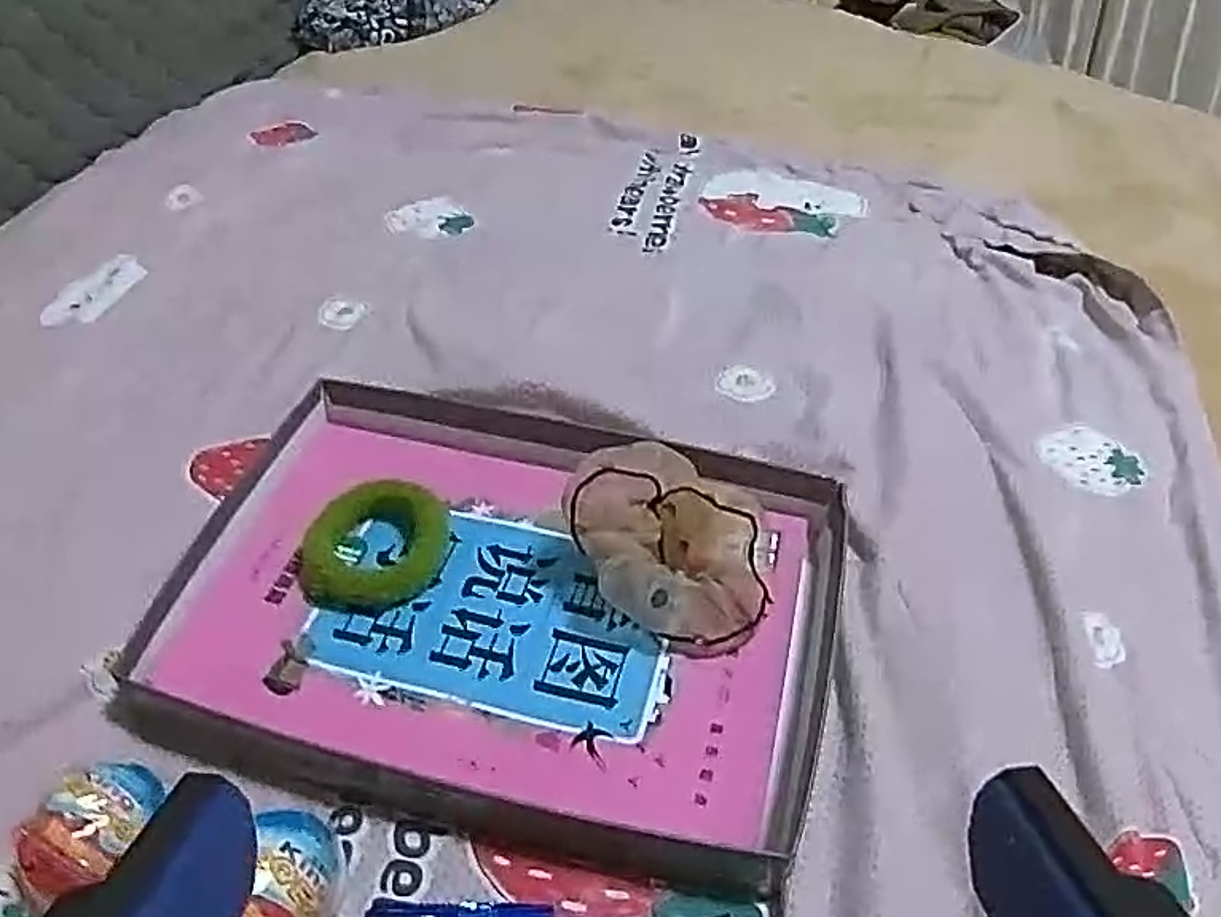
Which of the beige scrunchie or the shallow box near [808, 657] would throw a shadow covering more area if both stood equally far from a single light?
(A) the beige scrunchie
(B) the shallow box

(B) the shallow box

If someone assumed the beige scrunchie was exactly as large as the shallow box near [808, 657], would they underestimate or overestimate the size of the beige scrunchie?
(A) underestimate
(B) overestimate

(B) overestimate

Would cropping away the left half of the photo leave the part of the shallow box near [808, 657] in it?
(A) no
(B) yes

(B) yes

